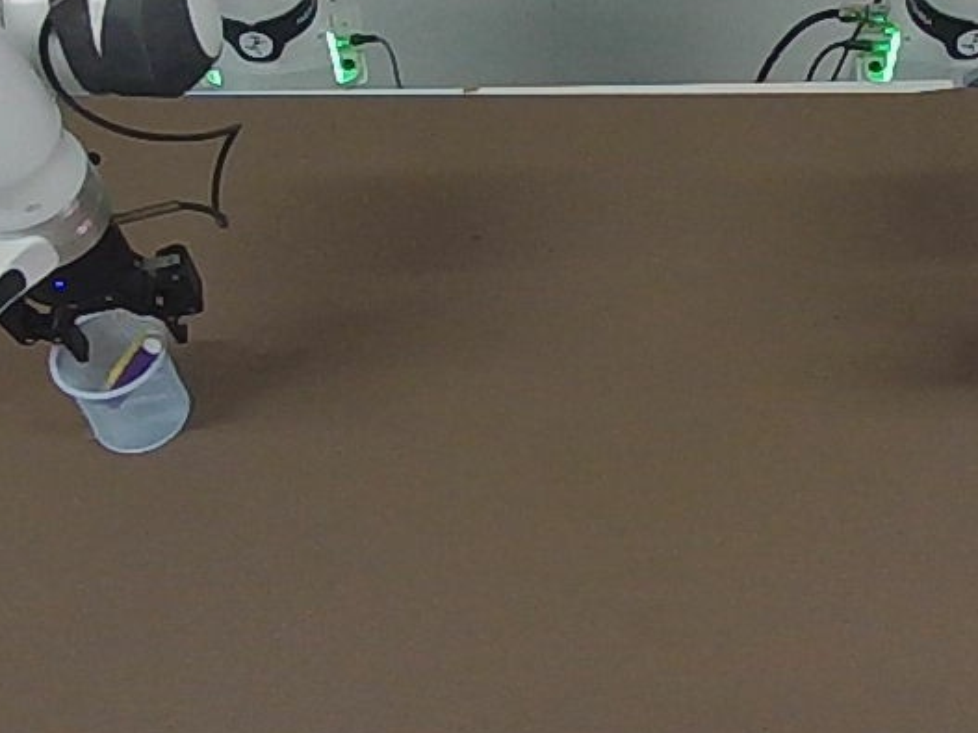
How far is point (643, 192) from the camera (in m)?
1.166
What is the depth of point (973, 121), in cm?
122.1
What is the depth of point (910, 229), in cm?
114.1
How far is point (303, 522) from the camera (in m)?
0.948
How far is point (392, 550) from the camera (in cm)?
93.4
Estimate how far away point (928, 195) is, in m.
1.170
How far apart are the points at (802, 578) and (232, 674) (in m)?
0.453
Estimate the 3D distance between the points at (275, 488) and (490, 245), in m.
0.312
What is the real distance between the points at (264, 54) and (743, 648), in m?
0.850
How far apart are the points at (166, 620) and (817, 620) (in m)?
0.514
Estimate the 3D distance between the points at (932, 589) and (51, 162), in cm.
71.5
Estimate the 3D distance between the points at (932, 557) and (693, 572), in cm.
19.9
